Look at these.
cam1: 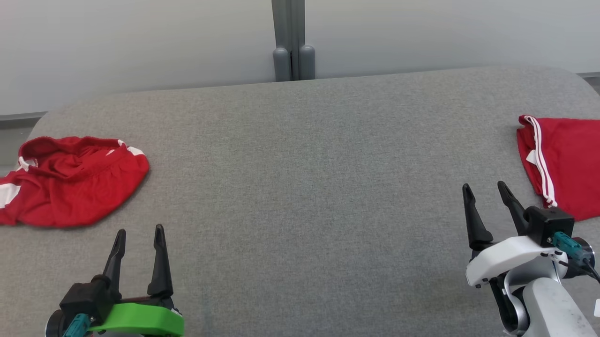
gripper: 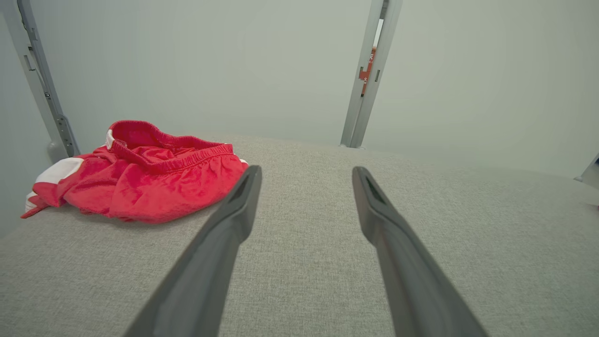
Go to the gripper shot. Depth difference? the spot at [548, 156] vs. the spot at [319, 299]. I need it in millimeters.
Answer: 608 mm
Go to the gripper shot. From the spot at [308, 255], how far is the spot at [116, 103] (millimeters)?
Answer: 842 mm
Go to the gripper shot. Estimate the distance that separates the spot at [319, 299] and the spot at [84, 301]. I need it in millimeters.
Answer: 194 mm
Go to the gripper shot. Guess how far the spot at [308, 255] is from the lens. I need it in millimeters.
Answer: 232 mm
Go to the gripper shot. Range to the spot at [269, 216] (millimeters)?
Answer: 272 mm
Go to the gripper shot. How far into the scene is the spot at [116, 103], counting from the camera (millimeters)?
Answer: 735 mm
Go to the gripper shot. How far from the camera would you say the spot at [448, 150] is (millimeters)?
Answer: 802 mm
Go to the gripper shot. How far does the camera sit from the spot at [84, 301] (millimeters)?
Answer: 175 mm
